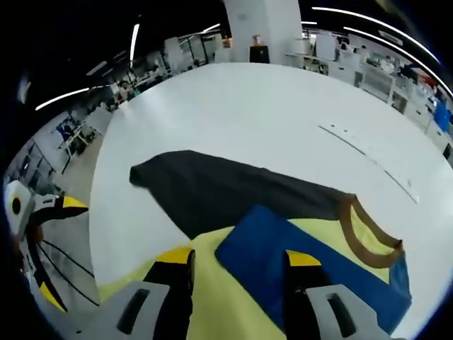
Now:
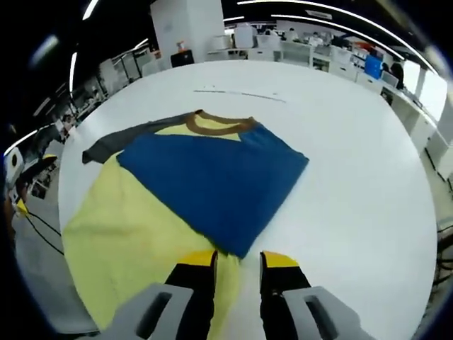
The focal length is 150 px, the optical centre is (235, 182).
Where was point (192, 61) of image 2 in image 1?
[268, 60]
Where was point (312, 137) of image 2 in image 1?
out of view
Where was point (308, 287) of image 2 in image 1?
on the gripper
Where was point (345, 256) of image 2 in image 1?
out of view
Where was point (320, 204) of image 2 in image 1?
out of view
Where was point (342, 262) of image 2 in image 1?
out of view
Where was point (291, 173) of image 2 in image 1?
out of view
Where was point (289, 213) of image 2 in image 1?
out of view
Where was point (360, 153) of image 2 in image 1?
out of view
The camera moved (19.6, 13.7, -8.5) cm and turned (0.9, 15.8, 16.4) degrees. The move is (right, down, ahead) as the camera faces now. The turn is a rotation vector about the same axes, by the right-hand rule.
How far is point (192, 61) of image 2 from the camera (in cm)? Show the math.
In image 1: (268, 60)
Lens distortion: too large to triangulate
Depth by eye ≈ 194.8 cm
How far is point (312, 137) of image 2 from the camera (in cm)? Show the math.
In image 1: out of view, so can't triangulate
Depth by eye ≈ 22.1 cm
